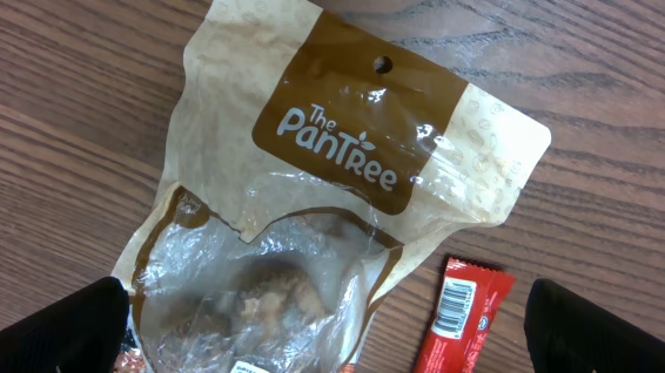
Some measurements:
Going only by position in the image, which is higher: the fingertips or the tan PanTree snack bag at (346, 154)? The tan PanTree snack bag at (346, 154).
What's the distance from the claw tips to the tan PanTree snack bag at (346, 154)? Approx. 7.1 cm.
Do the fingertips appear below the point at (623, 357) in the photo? No.
